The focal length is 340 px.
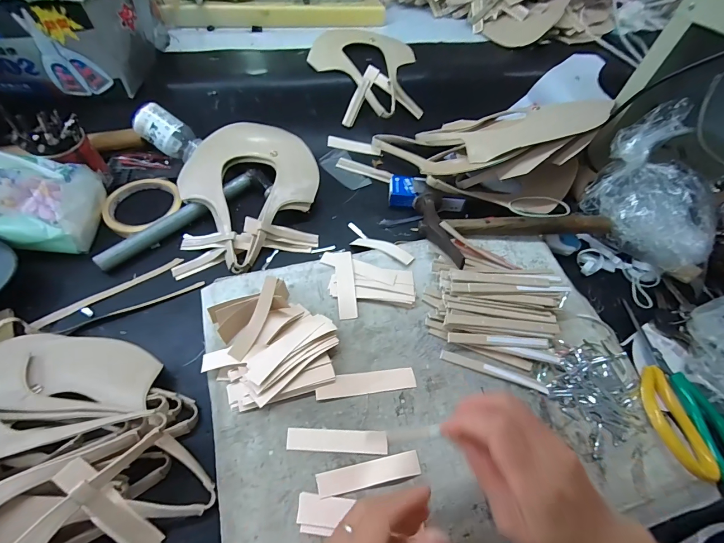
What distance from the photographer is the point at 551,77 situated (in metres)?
0.561

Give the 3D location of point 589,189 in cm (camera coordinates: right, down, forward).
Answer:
(31.0, -11.2, 46.4)

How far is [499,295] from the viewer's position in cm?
35.0

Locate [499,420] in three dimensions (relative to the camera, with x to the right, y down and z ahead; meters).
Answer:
(0.080, 0.087, 0.199)

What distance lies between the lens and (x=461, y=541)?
25.6cm

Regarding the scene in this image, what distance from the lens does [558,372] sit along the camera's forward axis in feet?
1.093

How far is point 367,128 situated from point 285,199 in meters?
0.211

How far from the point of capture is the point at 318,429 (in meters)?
0.293

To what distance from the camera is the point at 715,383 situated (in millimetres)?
351

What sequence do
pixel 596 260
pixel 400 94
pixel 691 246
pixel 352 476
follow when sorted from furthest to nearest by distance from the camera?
pixel 400 94
pixel 596 260
pixel 691 246
pixel 352 476

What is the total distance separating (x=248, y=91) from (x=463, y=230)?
37.7 centimetres

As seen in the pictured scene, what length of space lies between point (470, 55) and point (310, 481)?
71.6 cm

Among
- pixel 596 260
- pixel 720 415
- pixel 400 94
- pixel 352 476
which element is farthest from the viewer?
pixel 400 94

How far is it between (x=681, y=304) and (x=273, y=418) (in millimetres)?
482

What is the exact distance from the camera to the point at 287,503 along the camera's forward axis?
26.3cm

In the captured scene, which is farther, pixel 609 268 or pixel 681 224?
pixel 609 268

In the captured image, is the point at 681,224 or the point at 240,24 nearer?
the point at 681,224

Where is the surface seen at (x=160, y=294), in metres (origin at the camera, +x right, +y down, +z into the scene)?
(-0.226, 0.025, 0.381)

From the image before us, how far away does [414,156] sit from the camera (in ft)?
1.717

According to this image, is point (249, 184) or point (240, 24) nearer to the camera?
point (249, 184)

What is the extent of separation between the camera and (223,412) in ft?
0.967

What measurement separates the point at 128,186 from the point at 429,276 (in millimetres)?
413

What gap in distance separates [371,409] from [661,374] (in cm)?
29.7
